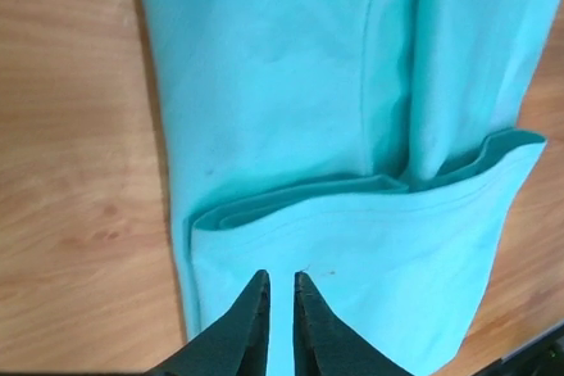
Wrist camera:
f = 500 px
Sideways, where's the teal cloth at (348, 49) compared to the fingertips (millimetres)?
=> 26 millimetres to the right or so.
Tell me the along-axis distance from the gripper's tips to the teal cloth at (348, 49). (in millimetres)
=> Approx. 100 millimetres.
